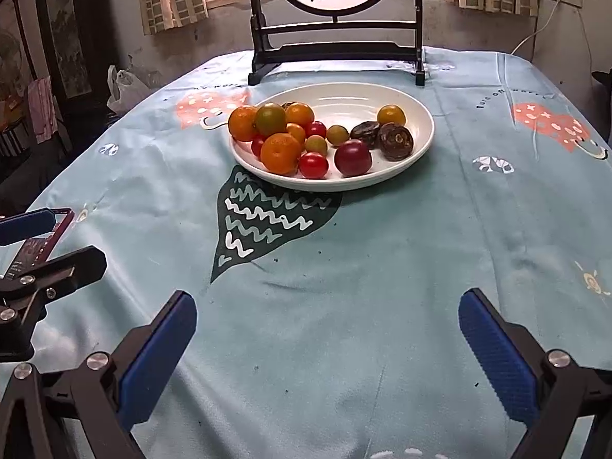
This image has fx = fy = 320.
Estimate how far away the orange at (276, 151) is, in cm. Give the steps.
Actual span: about 4.2 cm
Endpoints: (262, 147), (298, 159)
Apparent span = sqrt((298 - 262)^2 + (159 - 147)^2) = 38 px
Depth = focal length * actual span / apparent span = 320 * 4.2 / 38 = 35.4 cm
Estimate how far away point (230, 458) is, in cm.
13.9
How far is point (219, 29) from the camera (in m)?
1.23
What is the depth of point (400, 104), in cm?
43.8
